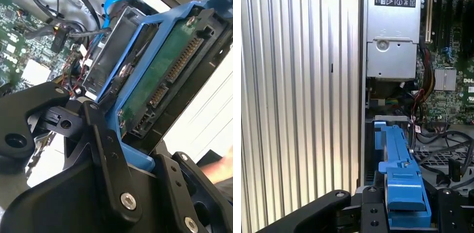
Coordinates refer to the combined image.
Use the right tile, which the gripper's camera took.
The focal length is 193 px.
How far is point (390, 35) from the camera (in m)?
0.24
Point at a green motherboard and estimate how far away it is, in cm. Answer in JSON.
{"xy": [469, 72], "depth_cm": 39.9}
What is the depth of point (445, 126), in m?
0.42
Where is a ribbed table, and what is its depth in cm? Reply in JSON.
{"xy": [295, 97], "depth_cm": 41.2}
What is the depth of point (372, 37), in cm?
24.3
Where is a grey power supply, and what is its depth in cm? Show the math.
Pixel: (391, 48)
Edges: (367, 39), (418, 40)
Size in the image = sqrt((418 - 367)^2 + (40 - 39)^2) = 51 px
True size ≈ 6.6 cm
Distance from the camera = focal length * true size / size in the image = 193 * 6.6 / 51 = 25.0 cm
